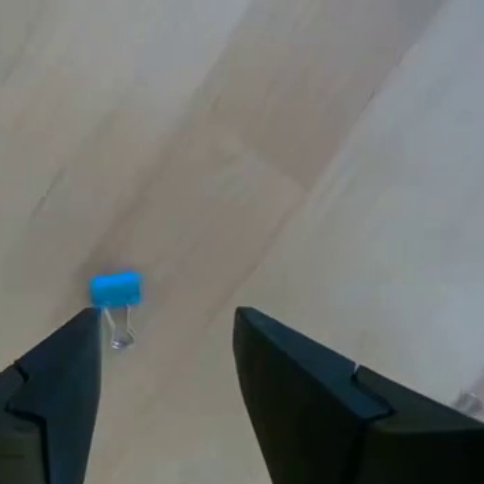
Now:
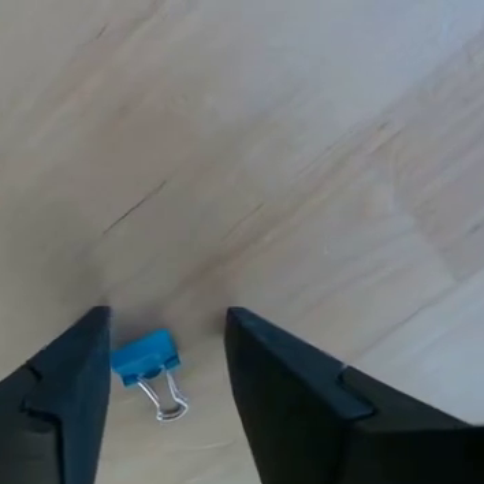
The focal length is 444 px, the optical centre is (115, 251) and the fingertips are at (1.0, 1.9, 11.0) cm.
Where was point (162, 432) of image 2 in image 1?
[117, 356]
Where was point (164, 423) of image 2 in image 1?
[119, 350]
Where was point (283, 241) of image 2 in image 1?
[161, 192]
